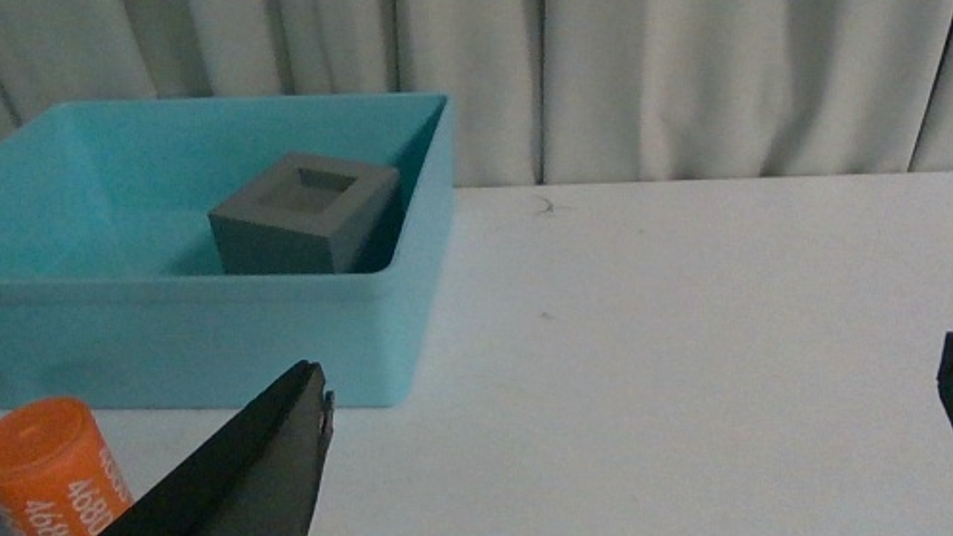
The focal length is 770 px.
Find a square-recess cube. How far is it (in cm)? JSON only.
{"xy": [307, 211], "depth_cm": 49.7}
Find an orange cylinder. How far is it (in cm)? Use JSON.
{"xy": [50, 485], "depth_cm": 32.3}
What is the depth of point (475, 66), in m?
0.603
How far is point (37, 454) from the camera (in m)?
0.324
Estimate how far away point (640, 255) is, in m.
0.581
